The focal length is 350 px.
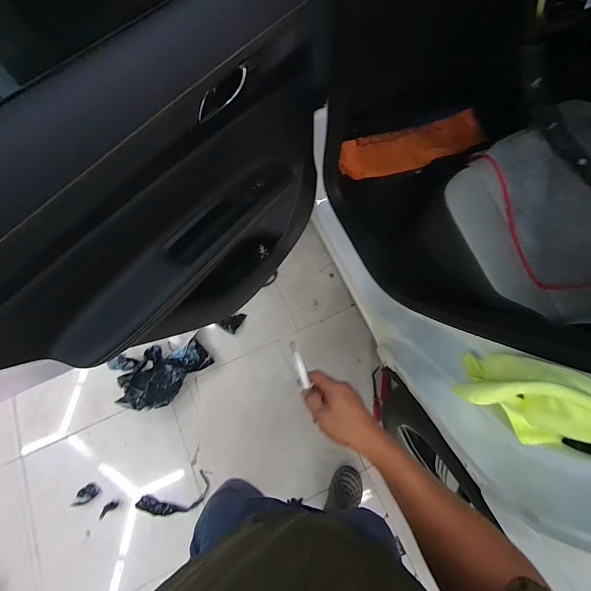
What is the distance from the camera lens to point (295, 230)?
102.8cm

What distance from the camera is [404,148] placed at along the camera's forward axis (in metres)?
1.342

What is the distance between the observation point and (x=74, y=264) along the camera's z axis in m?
0.471

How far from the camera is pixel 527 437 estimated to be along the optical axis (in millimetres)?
517

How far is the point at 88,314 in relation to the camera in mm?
547

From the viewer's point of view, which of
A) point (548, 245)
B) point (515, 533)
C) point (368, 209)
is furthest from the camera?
point (368, 209)

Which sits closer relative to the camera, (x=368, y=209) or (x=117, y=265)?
(x=117, y=265)

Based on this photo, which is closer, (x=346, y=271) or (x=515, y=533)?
(x=515, y=533)

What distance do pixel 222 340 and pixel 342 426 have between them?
1.168 meters

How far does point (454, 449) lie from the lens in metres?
0.649

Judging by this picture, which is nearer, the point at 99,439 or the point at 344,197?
the point at 344,197

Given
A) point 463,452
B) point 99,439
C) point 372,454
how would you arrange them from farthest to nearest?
point 99,439 > point 463,452 > point 372,454

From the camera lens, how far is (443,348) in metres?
0.804

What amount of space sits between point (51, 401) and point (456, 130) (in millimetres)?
2064

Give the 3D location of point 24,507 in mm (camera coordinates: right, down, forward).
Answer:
(-1063, 832, 1367)

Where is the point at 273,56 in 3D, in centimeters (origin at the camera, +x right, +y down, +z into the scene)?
(-3.5, -39.0, 57.0)

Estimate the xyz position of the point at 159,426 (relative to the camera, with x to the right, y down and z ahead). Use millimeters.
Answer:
(-568, 550, 1463)

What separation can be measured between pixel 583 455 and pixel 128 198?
2.294 ft

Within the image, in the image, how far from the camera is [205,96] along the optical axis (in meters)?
0.505

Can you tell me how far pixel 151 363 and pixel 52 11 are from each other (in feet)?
4.063

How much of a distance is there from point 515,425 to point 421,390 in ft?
0.732

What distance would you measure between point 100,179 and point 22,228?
10.3cm

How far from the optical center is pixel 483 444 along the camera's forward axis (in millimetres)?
587
